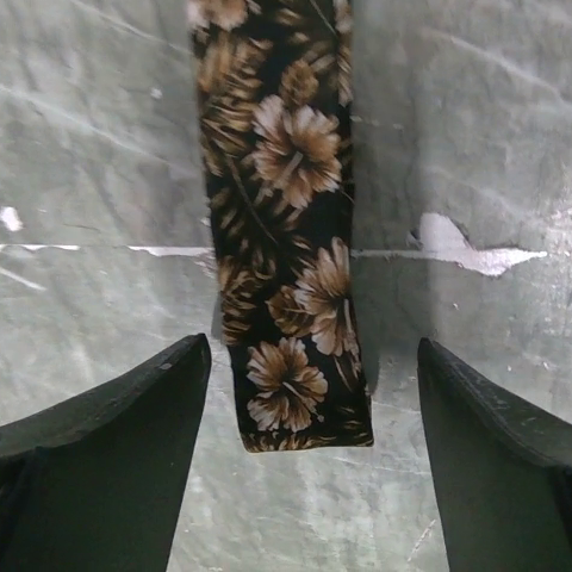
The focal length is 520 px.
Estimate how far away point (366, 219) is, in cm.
14.2
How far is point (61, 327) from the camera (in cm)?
16.3
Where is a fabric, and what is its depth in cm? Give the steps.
Position in the image: (273, 54)
Opposite edges: (212, 226), (351, 219)
Apparent size = sqrt((351 - 212)^2 + (226 - 219)^2) = 139 px
Actual size: about 3.3 cm
Depth = focal length * actual size / apparent size = 520 * 3.3 / 139 = 12.3 cm
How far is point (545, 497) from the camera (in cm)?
6.1
